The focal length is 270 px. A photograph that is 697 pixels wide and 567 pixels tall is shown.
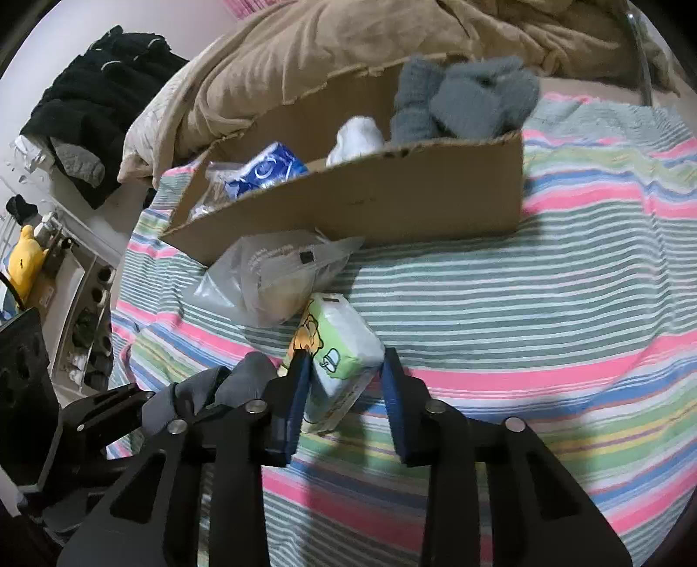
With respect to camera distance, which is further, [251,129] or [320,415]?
[251,129]

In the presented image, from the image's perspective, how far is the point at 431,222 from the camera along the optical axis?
12.7 cm

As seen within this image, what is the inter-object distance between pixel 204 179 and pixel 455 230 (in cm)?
22.9

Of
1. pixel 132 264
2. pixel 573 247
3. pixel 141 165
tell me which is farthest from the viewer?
pixel 141 165

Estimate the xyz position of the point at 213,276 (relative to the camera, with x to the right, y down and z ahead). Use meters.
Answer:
(-0.072, -0.005, 0.134)

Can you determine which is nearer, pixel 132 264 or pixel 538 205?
pixel 538 205

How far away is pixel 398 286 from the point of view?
143 mm

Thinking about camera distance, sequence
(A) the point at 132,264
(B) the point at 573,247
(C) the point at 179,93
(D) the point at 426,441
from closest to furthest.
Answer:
1. (D) the point at 426,441
2. (B) the point at 573,247
3. (A) the point at 132,264
4. (C) the point at 179,93

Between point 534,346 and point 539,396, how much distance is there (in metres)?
0.024

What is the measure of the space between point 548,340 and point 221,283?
166mm

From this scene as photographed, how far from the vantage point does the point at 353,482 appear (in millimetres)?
110

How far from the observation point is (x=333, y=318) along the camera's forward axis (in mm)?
119

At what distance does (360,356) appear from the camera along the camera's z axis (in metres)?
0.104

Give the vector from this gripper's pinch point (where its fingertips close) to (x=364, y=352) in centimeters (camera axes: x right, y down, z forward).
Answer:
(0.7, -1.0, -2.3)

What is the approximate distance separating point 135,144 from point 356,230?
0.753 meters

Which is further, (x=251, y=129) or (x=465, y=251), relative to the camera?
(x=251, y=129)

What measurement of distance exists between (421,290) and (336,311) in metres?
0.047

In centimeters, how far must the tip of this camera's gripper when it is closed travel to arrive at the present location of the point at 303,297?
3.9

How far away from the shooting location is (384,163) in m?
0.098

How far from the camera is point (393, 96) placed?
16.6 centimetres

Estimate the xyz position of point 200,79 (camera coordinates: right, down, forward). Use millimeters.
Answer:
(-331, -474, 412)

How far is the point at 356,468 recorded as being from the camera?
0.115 meters

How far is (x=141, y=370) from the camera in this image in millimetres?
180

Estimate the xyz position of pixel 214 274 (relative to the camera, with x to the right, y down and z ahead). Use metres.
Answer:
(-0.071, -0.006, 0.134)

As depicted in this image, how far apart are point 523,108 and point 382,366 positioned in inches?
4.63

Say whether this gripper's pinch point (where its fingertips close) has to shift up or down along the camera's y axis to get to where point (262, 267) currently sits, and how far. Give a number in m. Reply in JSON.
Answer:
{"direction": "up", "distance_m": 0.045}

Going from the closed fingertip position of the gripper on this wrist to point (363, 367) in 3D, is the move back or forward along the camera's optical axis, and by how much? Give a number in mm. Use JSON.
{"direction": "back", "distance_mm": 25}
